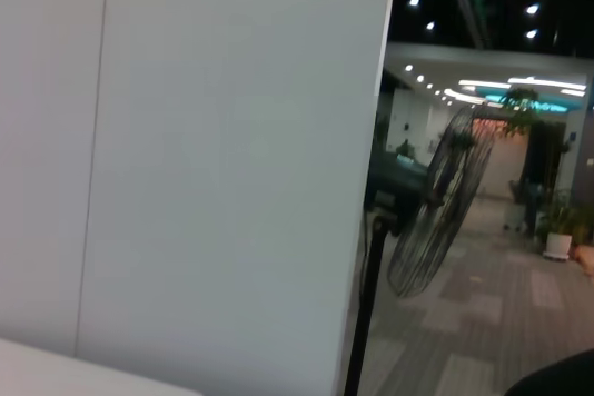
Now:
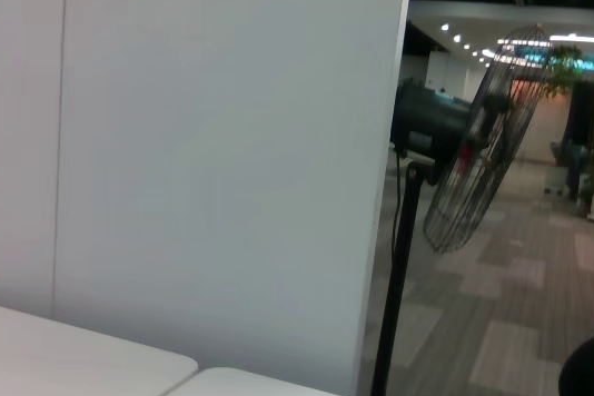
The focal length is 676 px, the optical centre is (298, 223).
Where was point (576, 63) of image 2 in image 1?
[533, 105]
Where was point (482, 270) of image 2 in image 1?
[443, 305]
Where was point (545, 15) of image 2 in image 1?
[504, 59]
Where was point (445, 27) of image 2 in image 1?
[409, 67]
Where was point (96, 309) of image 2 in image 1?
[113, 352]
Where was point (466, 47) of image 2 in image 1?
[429, 86]
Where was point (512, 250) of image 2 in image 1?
[472, 285]
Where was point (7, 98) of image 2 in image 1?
[44, 174]
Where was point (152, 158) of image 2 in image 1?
[167, 228]
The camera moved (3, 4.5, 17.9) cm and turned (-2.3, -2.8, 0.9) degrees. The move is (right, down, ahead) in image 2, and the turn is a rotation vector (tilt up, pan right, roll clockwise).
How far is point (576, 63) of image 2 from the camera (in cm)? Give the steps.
Same point in image 1: (533, 105)
Lens distortion: small
Without the rotation = (533, 105) rotated by (2.3, 2.8, -0.9) degrees = (571, 70)
Disparity in y = 70 - 63 = 7 px, too small to triangulate
Depth by eye ≈ 667.4 cm
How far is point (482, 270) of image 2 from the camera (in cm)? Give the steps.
Same point in image 1: (443, 305)
Lens distortion: small
Without the rotation = (443, 305) rotated by (2.3, 2.8, -0.9) degrees = (478, 276)
Disparity in y = 276 - 270 = 6 px, too small to triangulate
Depth by eye ≈ 442.3 cm
